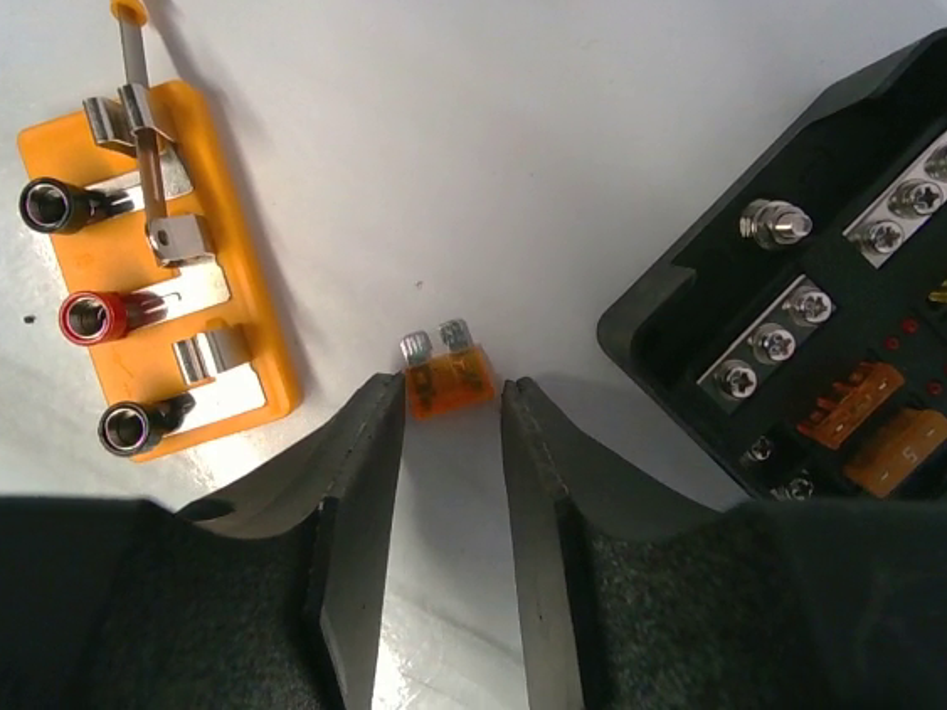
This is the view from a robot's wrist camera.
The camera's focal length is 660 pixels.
Please report the distance between the lens and the fuse at (909,439). -> 12.4 cm.
The length of the fuse at (909,439) is what? -> 2.0 cm.
